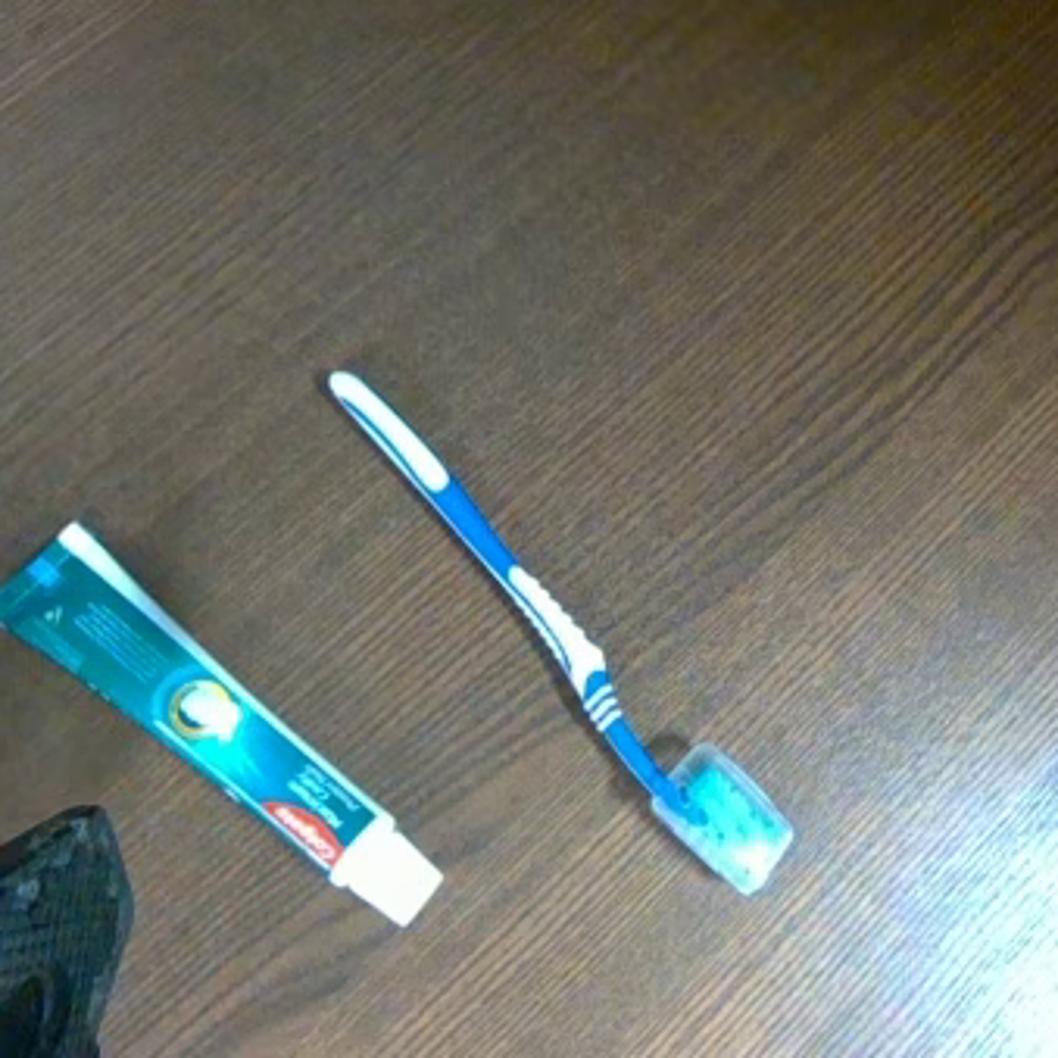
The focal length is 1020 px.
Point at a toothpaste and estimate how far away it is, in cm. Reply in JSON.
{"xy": [73, 603], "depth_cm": 27.6}
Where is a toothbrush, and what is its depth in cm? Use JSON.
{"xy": [713, 803], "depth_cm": 27.2}
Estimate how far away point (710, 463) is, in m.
0.31
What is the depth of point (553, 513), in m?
0.30
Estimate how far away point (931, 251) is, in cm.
33.4
